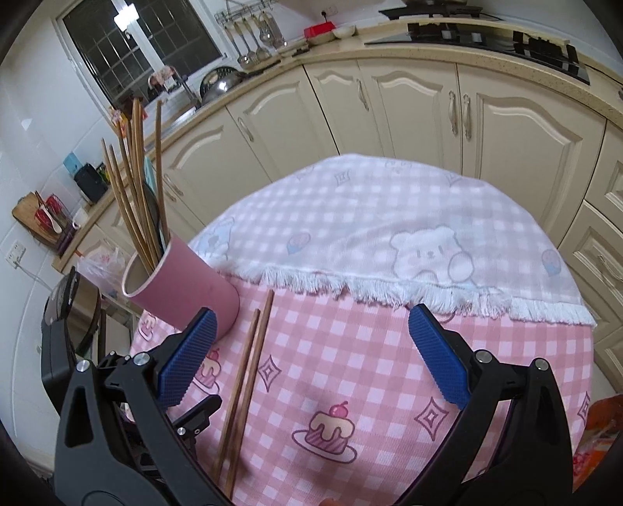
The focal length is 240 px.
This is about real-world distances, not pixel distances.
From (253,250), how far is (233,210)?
11.4cm

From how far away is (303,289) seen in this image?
23.5 cm

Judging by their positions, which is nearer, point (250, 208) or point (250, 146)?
point (250, 208)

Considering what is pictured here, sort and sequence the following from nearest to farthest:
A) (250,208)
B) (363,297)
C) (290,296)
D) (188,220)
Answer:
(363,297)
(290,296)
(250,208)
(188,220)

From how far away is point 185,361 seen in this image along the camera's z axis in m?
0.074

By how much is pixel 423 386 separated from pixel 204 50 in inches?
75.02

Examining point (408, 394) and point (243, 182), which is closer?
point (408, 394)

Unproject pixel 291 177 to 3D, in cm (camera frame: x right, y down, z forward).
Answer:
(-3.5, -9.8, 37.0)

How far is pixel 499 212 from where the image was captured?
195 mm

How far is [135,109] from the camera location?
170 mm

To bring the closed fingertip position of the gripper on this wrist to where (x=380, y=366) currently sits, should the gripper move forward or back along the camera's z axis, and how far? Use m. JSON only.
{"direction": "forward", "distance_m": 0.035}

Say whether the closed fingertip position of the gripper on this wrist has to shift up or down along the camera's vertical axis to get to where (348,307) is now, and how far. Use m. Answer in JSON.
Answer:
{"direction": "down", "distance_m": 0.024}

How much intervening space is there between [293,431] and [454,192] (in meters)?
0.283

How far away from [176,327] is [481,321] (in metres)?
0.282

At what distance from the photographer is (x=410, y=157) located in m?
0.856

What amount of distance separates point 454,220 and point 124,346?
1.240 meters

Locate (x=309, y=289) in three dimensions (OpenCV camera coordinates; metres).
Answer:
(-0.004, 0.048, 0.227)

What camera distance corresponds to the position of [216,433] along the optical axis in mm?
163

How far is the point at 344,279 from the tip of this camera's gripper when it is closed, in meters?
0.093

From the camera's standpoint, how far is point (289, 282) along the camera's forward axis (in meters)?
0.244

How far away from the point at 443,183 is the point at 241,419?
327 millimetres

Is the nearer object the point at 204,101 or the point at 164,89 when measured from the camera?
the point at 204,101

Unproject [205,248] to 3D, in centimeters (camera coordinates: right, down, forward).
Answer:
(-16.5, 1.4, 34.2)

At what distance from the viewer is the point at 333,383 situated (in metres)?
0.169

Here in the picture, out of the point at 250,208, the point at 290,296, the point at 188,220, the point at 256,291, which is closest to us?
the point at 290,296

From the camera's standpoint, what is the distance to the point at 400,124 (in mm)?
767

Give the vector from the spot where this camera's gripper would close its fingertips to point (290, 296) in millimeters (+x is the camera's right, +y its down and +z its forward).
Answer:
(-25, 21, 109)
